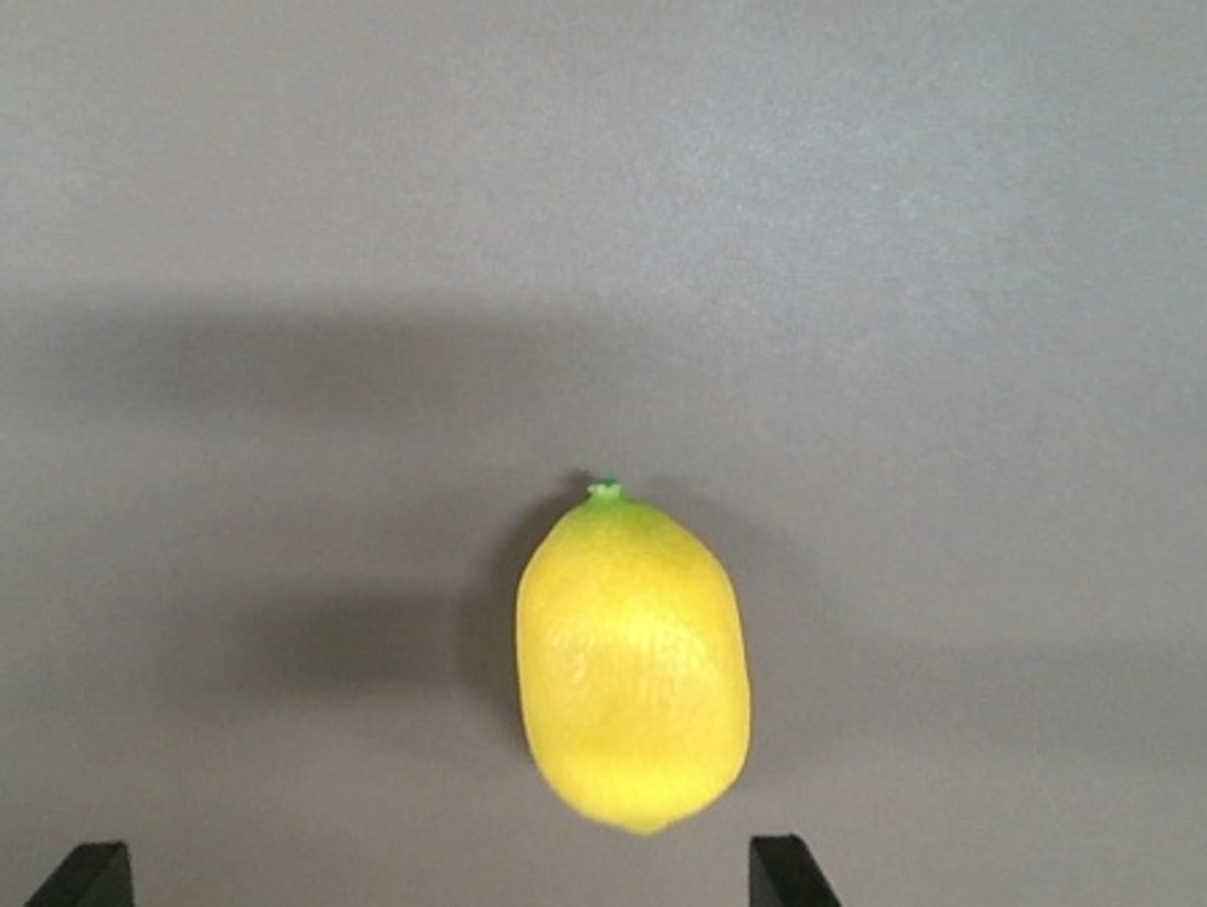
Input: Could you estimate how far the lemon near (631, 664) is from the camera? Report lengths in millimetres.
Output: About 245 millimetres
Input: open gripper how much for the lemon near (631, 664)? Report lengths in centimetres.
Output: About 5.6 centimetres
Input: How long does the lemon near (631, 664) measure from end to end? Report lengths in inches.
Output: About 3.4 inches
